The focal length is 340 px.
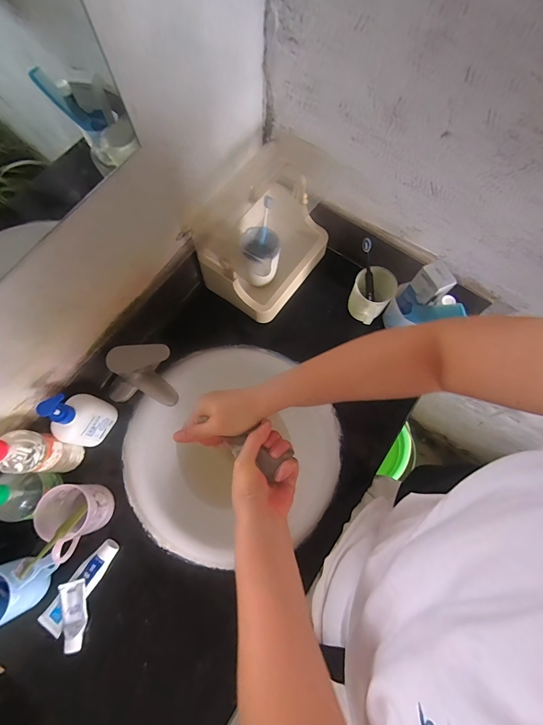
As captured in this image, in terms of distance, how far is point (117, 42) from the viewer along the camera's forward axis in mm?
353

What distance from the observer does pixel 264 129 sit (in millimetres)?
667

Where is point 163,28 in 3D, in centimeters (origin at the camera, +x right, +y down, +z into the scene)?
(-12.5, -38.5, 39.5)

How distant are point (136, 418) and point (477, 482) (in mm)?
580

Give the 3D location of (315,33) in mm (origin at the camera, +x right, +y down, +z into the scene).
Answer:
(62, -459, 478)

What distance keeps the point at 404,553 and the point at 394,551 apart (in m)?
0.022

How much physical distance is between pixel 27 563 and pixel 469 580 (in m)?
0.562

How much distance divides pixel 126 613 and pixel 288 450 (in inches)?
17.49

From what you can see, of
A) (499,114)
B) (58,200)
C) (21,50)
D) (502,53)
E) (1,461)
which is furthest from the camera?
(58,200)

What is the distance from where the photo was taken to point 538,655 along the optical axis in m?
0.172

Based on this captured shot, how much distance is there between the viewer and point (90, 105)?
0.760 meters

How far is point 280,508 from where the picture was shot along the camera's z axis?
0.380 metres

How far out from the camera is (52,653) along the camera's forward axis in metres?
0.548

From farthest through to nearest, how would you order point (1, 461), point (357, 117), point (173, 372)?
point (173, 372)
point (357, 117)
point (1, 461)

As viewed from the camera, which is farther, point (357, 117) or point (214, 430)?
point (357, 117)

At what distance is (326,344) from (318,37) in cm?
51.2

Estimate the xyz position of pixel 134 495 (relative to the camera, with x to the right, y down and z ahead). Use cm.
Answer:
(-24.9, 24.2, 62.4)

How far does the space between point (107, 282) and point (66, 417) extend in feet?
0.752

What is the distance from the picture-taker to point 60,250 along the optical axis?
1.437 feet

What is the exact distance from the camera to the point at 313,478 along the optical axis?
69.0 centimetres

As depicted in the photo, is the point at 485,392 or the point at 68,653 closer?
the point at 485,392

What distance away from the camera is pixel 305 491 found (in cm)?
69.2

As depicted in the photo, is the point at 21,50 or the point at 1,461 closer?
the point at 1,461
